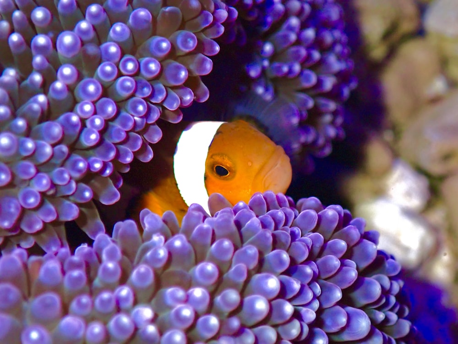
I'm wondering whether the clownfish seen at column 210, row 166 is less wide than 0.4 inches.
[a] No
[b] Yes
a
